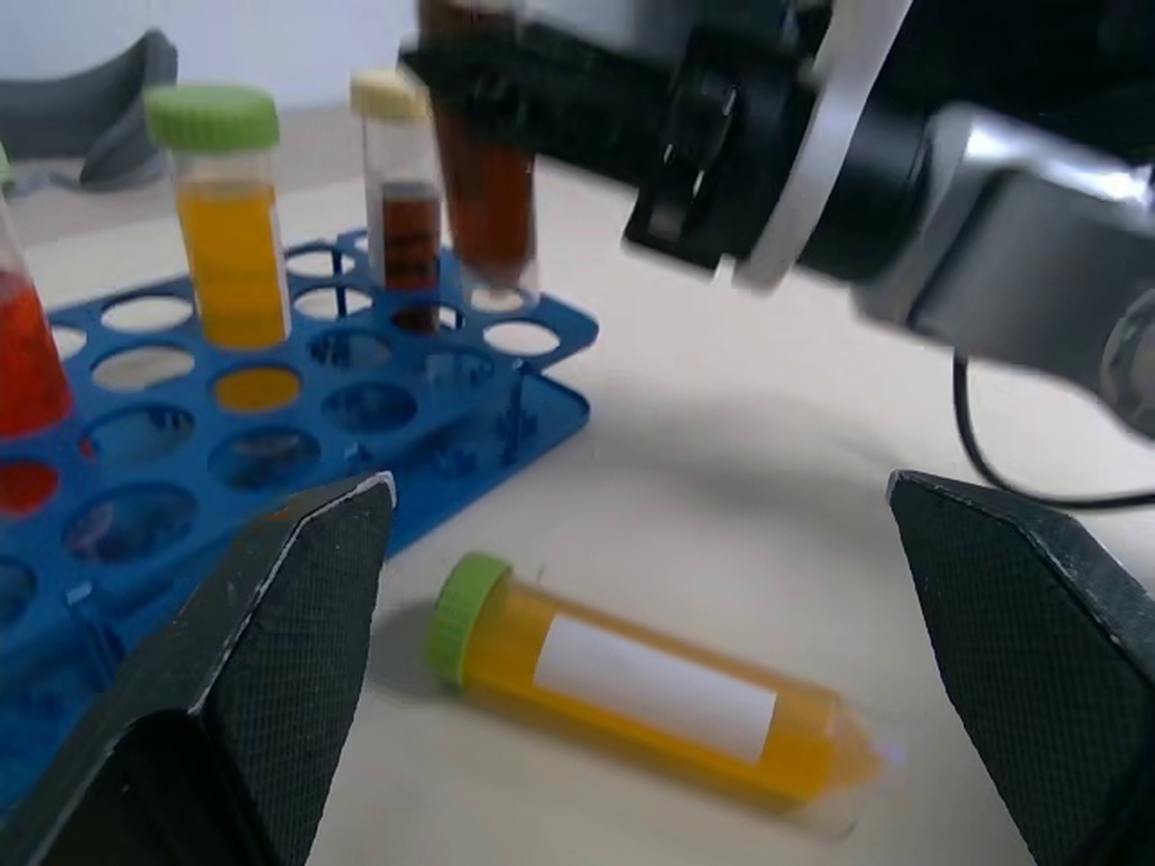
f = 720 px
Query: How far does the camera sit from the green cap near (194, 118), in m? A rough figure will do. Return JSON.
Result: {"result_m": 0.19}
